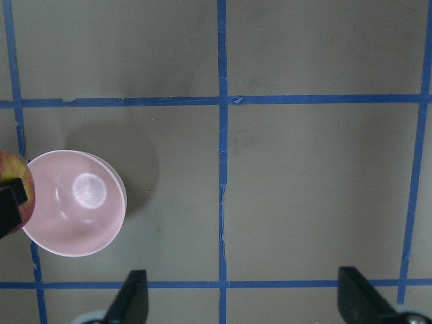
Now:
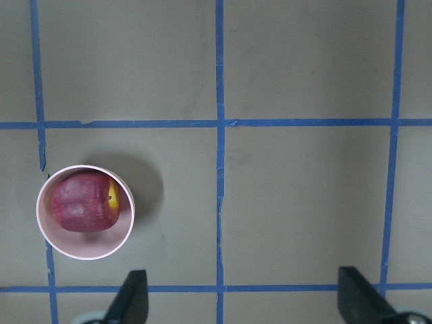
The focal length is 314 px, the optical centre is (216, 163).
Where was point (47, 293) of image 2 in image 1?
[33, 290]
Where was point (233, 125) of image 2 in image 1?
[237, 103]
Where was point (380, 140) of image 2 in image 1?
[406, 119]
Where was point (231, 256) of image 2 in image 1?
[235, 250]
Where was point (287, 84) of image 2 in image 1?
[300, 54]
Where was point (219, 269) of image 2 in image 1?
[221, 264]
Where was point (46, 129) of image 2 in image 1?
[23, 109]
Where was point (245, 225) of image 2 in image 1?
[251, 216]
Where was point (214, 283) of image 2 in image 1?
[217, 279]
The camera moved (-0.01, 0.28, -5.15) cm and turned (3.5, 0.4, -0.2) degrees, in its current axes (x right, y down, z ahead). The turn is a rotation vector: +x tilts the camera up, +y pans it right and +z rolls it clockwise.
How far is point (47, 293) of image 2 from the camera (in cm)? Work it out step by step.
In image 1: (33, 290)
Lens distortion: small
Without the rotation = (33, 290) rotated by (-3.5, -0.4, 0.2) degrees = (25, 313)
Shift in x = 25 - 47 = -22 px
Pixels from centre = 25 - 216 = -191 px
Depth = (focal length × move right - pixels from centre × move ahead) / shift = (314 × (-0.01) - (-191) × (-5.15)) / (-22) = (-3.14 - 983.65) / (-22) = -986.79 / (-22) = 44.9 cm
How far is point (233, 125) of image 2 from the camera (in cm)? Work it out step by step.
In image 1: (237, 103)
Lens distortion: small
Without the rotation = (237, 103) rotated by (-3.5, -0.4, 0.2) degrees = (235, 123)
Shift in x = 235 - 233 = 2 px, too small to triangulate
Estimated depth ≈ 42.2 cm
